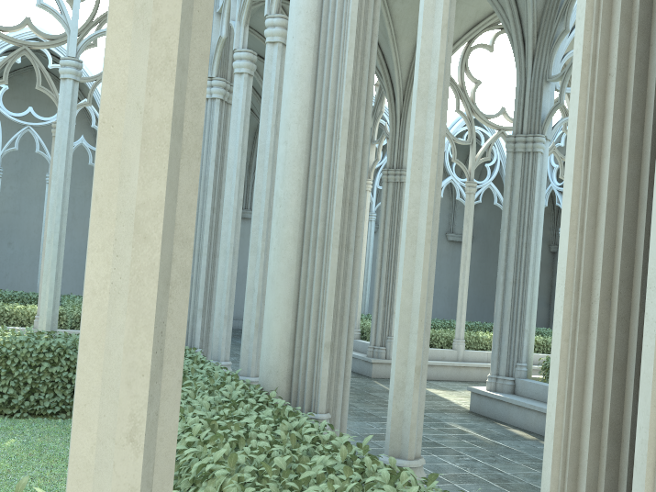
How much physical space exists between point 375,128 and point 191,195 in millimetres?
16237

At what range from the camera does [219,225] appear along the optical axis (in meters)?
10.1

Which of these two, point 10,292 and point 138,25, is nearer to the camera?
point 138,25

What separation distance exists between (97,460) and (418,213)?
2.87 metres

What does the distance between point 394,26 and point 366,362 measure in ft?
21.1

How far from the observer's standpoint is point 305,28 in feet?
18.8

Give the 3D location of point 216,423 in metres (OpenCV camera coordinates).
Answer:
(-0.57, 0.90, 4.15)

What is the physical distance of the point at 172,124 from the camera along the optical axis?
1610 mm

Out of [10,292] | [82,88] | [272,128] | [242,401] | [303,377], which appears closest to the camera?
[242,401]

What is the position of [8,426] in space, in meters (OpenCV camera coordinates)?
(-3.05, 1.73, 7.96)

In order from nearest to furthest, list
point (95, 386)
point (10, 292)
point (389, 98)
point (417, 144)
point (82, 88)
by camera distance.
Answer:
point (95, 386)
point (417, 144)
point (389, 98)
point (10, 292)
point (82, 88)

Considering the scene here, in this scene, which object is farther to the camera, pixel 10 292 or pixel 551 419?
pixel 10 292

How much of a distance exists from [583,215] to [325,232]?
322 centimetres

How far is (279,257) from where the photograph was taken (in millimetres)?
5666

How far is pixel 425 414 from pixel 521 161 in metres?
3.87

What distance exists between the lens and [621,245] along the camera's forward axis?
241 centimetres

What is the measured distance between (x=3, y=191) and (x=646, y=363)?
25.9 meters

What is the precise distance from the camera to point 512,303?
11.5 m

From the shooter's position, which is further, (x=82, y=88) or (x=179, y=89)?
(x=82, y=88)

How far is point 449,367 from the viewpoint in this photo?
52.6 feet

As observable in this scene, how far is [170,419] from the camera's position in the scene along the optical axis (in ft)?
5.43

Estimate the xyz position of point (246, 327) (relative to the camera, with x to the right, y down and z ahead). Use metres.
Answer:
(-0.73, 0.73, 7.35)

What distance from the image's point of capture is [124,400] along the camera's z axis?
1564 millimetres
